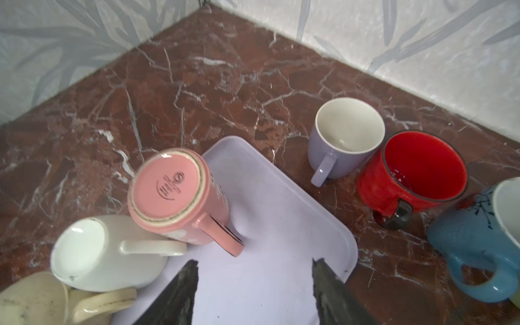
If you covered the left half of this photo with your hand, would most of the white mug at pixel 107,255 still be visible?
1. no 2. yes
1. no
Picture a shutter sliding down over the image from the top. Which gets covered first: the lavender mug at pixel 347,134 or the pink ghost-print mug at pixel 177,201?
1. the pink ghost-print mug 2. the lavender mug
2. the lavender mug
Scrolling through this picture from its lower end, which of the white mug at pixel 107,255 or the red mug at pixel 414,175 do you come across first?
1. the white mug 2. the red mug
1. the white mug
To line the lavender mug at pixel 347,134 up horizontally with the white mug at pixel 107,255 in the image, which way should it slide, right or left?
1. left 2. right
1. left
Sweeping the lavender mug at pixel 347,134 closer to the pink ghost-print mug at pixel 177,201: fingers go on which side of the lavender mug at pixel 347,134, left or right, in the camera view?
1. left 2. right
2. right
For an arm entering from the right edge of the camera's view, which of the red mug at pixel 414,175 or the pink ghost-print mug at pixel 177,201 is first in line?
1. the red mug 2. the pink ghost-print mug
1. the red mug
